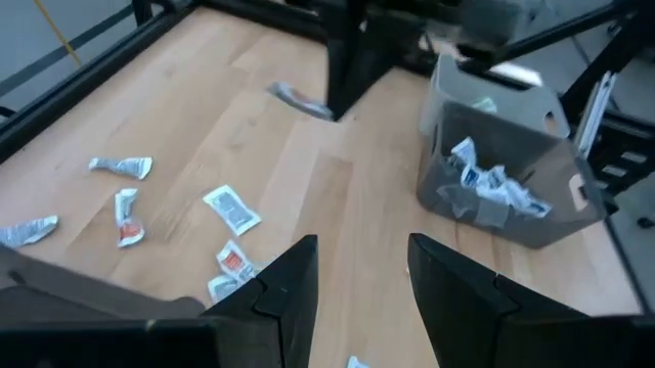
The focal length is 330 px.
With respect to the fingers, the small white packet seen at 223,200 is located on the left.
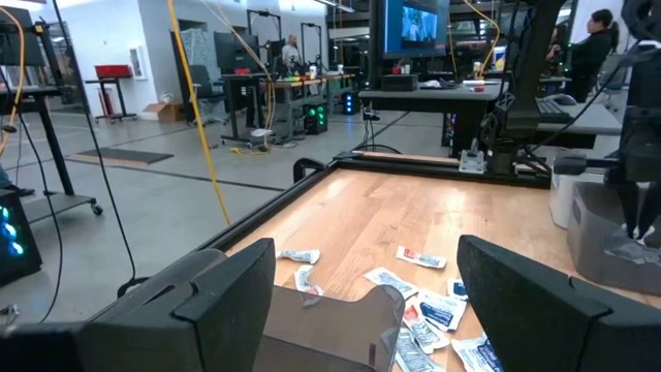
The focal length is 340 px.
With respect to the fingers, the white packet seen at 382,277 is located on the right.
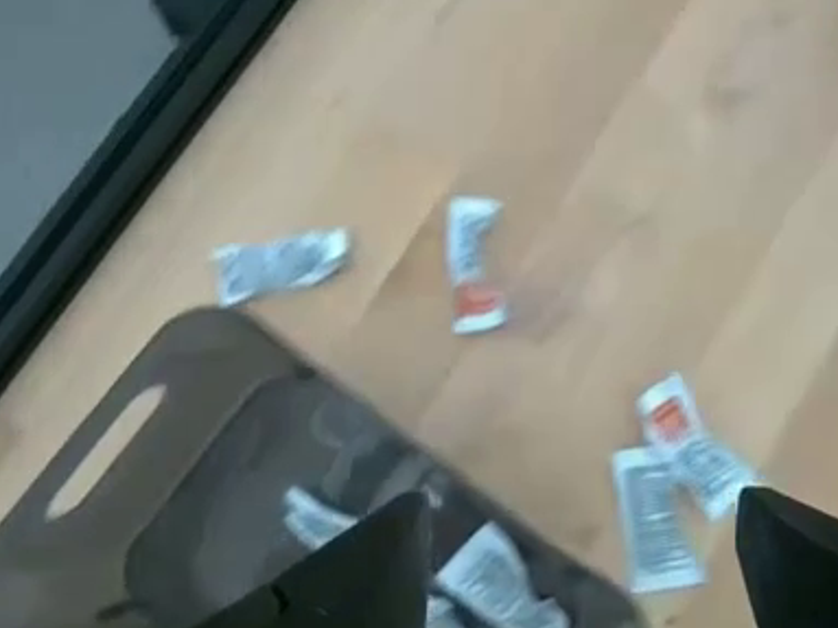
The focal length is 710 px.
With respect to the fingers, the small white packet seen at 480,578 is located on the left.
